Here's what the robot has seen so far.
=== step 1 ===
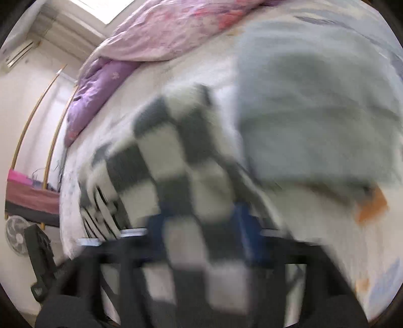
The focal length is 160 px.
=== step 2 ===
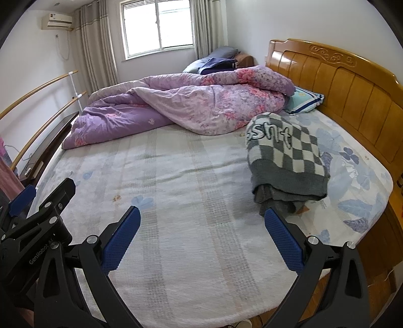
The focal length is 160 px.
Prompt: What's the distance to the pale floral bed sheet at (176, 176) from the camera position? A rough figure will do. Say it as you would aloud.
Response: twenty-two inches

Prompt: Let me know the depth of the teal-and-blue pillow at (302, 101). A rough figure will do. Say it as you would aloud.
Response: thirty-six inches

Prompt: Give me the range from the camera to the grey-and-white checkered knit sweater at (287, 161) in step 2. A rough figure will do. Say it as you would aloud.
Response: sixteen inches

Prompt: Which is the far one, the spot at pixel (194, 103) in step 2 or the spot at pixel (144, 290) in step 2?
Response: the spot at pixel (194, 103) in step 2

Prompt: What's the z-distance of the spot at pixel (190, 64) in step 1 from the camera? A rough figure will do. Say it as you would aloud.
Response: thirteen inches

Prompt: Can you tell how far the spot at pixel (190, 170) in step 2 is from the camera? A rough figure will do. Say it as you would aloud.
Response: twenty-three inches

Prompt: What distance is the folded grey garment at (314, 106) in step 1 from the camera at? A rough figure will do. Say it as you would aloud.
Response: four inches

